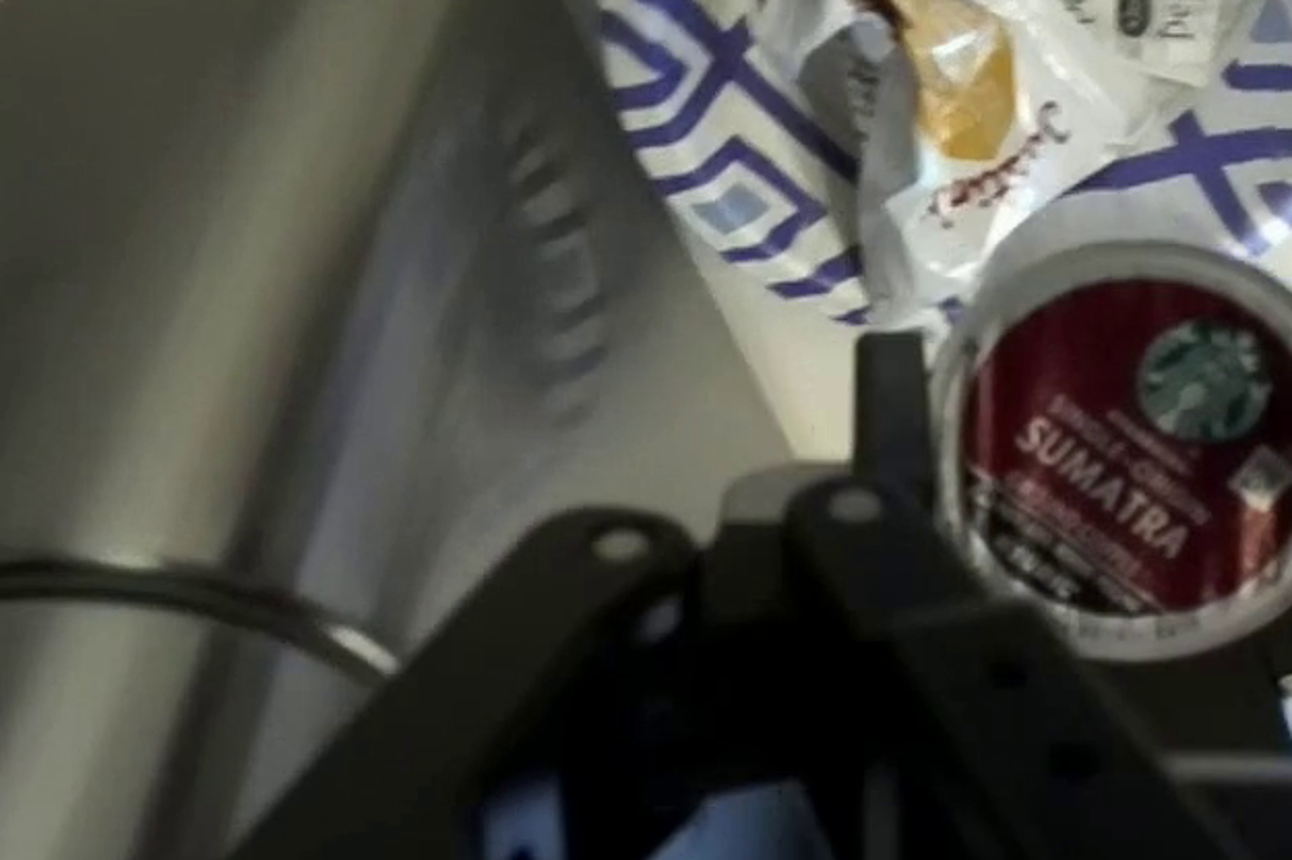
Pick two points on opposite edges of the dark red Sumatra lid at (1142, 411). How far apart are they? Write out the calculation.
Physical size ≈ 4.4 cm
Endpoints: (1140, 240), (1147, 660)
Apparent size = √((1147 - 1140)² + (660 - 240)²) = 420 px
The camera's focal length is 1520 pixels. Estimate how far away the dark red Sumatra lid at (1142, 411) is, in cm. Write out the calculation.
Distance = focal length × physical size / apparent size = 1520 × 4.4 / 420 = 15.9 cm
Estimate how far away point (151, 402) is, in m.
0.171
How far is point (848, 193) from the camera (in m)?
0.298
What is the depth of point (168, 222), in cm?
19.7
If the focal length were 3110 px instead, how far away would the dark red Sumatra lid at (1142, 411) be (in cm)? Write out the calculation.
Distance = focal length × physical size / apparent size = 3110 × 4.4 / 420 = 32.6 cm
